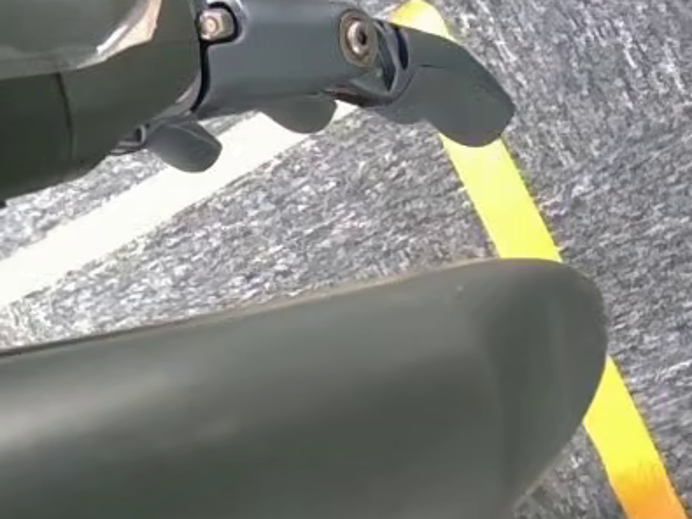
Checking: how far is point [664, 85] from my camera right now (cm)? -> Point [664, 85] sits 21.9 centimetres from the camera.
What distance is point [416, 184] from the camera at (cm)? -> The distance between the lens and point [416, 184] is 23.8 centimetres.
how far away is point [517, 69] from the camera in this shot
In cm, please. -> Point [517, 69] lies at roughly 22.8 centimetres from the camera.
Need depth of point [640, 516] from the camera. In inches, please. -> Point [640, 516] sits 9.1 inches from the camera.
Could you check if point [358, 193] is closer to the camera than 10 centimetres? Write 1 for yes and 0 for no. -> 0
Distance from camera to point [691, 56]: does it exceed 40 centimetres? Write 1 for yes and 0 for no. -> 0
